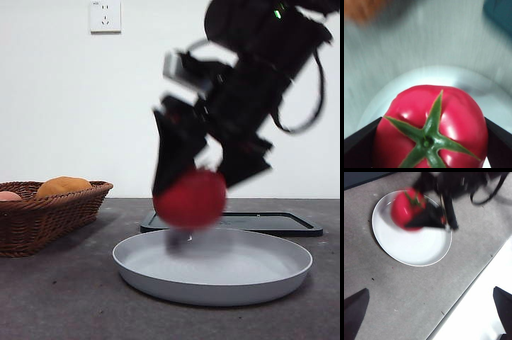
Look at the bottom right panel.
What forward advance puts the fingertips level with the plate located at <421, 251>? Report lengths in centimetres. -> 25.1 centimetres
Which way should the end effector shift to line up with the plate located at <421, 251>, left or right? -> Left
